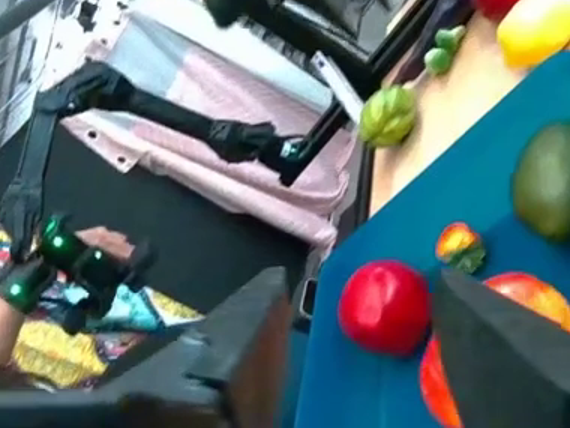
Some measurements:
From the camera's viewpoint, the farther of point (537, 173) and point (290, 191) is point (290, 191).
In this image, the depth of point (288, 204) is roughly 236 centimeters.
The distance from the camera to point (561, 6) is 34 centimeters.
The estimated distance from point (290, 191) to point (537, 173) is 209 centimeters.
From the lens, point (389, 328) is about 31 centimeters away.
The camera's distance to point (2, 179) comes out to 171 centimeters.
The camera sees point (114, 168) at a depth of 214 centimeters.
